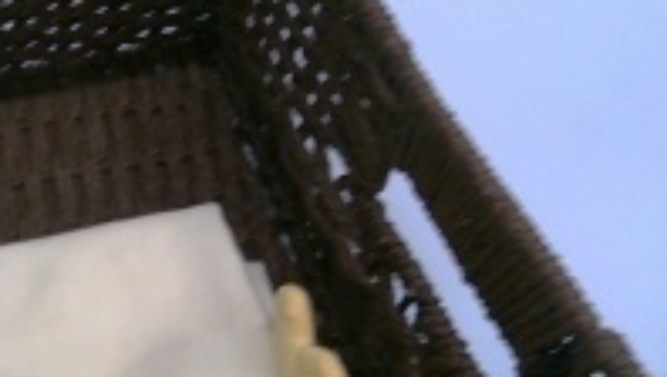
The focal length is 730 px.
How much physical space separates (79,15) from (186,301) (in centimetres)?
14.9

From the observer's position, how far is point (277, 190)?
0.295 m

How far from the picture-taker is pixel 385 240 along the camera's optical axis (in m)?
0.234

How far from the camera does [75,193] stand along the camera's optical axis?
288 mm

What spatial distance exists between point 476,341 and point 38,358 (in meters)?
0.163

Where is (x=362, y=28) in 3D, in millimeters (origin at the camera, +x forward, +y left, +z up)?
(223, -7, 46)

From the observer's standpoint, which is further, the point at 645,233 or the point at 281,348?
the point at 645,233

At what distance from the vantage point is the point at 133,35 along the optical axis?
33.1 centimetres

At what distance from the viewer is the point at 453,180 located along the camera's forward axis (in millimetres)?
195

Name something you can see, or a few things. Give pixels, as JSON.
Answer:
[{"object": "basket wall", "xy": [412, 250]}]

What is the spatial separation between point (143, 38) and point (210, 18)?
32 mm

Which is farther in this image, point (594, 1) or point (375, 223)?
point (594, 1)

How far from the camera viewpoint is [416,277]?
22.6cm

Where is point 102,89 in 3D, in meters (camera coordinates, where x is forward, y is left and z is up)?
(0.325, 0.104, 0.045)

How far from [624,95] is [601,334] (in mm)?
267

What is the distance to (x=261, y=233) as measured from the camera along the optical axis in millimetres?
291

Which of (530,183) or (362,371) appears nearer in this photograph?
(362,371)

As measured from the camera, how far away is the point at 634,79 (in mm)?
412
